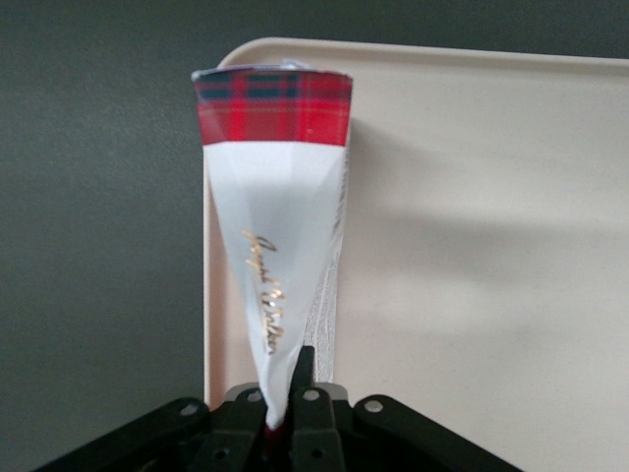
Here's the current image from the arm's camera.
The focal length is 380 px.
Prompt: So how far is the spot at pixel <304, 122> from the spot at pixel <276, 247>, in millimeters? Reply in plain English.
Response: That's roughly 34 mm.

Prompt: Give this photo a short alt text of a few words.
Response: Gripper at white and red plaid package over tray

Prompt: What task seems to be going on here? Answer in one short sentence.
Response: A gripper seems to be picking up or putting down a tapered package at a beige tray.

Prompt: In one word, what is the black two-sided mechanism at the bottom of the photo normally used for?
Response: Gripping

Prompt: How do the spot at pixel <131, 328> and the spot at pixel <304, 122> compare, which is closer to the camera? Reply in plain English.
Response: The nearer one is the spot at pixel <304, 122>.

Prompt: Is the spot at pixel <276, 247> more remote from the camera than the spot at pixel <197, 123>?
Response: No.

